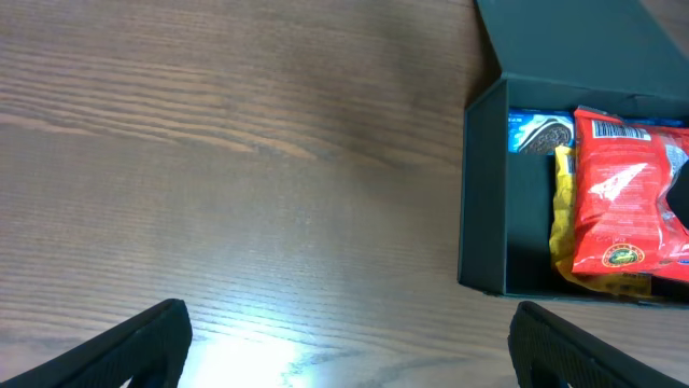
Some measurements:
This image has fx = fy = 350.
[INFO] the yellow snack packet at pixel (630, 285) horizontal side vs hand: right
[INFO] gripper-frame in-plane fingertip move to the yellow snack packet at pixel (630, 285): right by 26.1 centimeters, down by 14.2 centimeters
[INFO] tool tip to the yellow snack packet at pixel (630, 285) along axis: 17.9 centimeters
